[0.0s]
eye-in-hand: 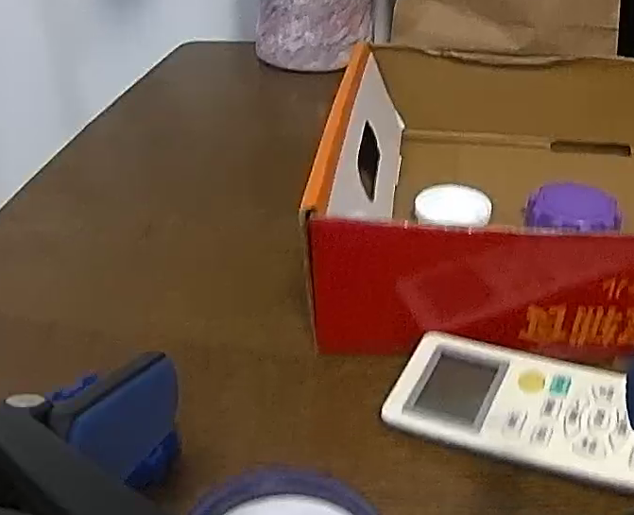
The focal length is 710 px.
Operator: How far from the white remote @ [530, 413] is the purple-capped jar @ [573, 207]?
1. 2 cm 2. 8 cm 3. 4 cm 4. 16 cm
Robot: 4. 16 cm
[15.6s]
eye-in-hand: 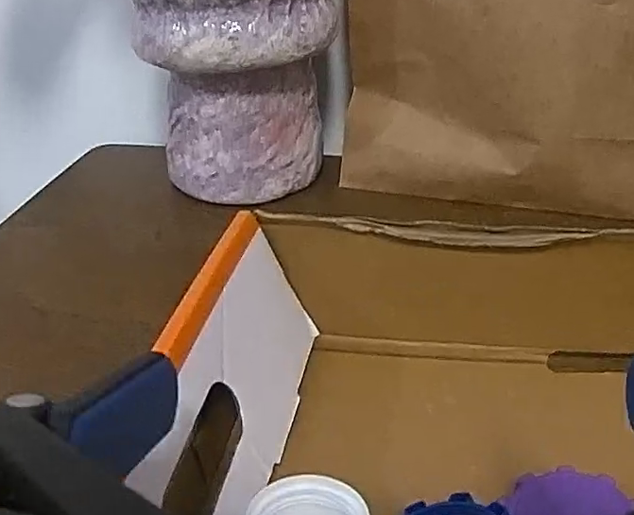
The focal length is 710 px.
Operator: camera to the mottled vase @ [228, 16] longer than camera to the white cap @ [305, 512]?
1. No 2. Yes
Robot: 2. Yes
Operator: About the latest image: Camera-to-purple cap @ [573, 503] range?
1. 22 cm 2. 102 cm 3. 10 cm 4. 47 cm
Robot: 1. 22 cm
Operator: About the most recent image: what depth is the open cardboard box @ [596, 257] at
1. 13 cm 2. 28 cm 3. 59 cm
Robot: 2. 28 cm
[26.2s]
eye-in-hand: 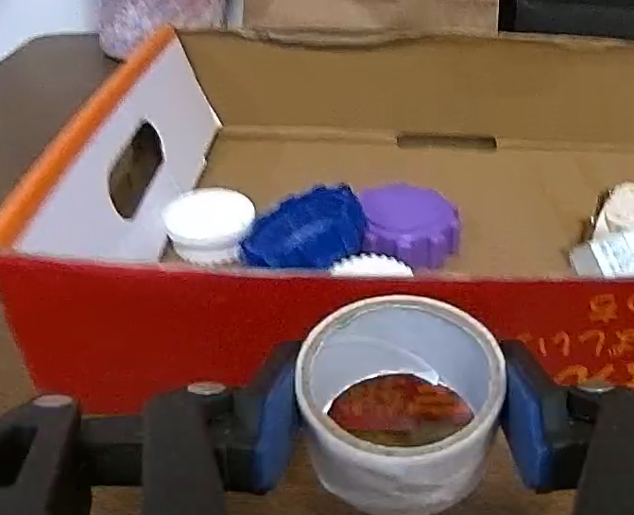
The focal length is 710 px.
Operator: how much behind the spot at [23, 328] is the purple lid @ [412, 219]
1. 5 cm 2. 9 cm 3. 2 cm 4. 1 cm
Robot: 2. 9 cm
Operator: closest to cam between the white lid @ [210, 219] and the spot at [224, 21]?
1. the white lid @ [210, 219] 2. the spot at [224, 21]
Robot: 1. the white lid @ [210, 219]
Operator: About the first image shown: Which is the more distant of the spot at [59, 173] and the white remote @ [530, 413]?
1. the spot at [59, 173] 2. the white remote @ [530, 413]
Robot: 1. the spot at [59, 173]
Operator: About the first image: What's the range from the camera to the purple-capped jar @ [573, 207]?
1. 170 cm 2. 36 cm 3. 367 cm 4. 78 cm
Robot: 2. 36 cm
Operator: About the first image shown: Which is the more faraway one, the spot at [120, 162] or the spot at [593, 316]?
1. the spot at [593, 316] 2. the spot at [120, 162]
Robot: 2. the spot at [120, 162]
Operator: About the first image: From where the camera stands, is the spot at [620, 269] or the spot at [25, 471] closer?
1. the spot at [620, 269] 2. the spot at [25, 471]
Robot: 2. the spot at [25, 471]
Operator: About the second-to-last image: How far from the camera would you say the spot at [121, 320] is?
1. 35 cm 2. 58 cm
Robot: 1. 35 cm
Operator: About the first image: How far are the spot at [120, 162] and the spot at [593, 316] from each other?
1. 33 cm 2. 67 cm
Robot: 1. 33 cm
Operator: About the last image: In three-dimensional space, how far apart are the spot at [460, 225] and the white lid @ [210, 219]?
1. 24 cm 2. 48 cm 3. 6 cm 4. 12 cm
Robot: 4. 12 cm
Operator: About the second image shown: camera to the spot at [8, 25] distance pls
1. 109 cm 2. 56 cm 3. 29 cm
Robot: 2. 56 cm
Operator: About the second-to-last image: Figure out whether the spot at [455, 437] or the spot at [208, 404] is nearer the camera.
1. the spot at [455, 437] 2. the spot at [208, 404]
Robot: 2. the spot at [208, 404]
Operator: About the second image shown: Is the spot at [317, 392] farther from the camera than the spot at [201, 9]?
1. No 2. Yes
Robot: 1. No
